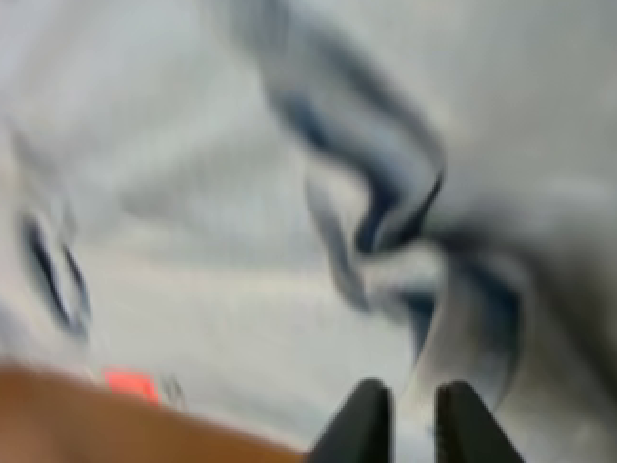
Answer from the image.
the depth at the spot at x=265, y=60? 0.16 m
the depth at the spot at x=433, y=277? 0.15 m
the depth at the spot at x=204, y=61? 0.18 m
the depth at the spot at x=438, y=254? 0.15 m
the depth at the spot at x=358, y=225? 0.16 m
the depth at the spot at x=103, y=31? 0.21 m
